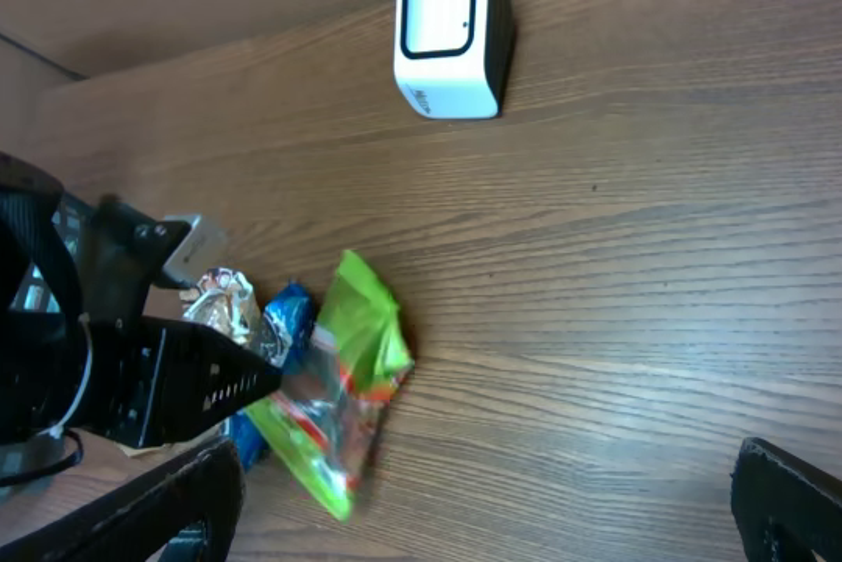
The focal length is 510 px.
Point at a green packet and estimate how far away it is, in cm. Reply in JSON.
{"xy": [318, 419], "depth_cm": 41.8}
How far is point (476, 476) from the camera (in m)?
0.39
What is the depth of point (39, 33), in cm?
76.4
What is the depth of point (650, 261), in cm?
37.6
